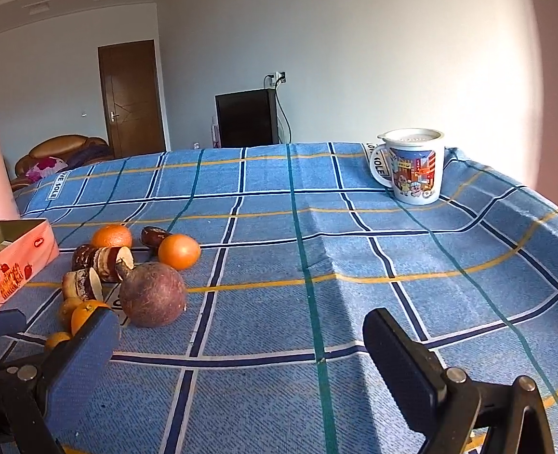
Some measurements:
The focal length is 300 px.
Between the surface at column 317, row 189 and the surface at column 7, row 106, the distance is 4522 mm.
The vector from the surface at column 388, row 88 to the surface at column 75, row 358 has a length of 1361 mm.
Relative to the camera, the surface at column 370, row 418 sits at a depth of 123 mm.
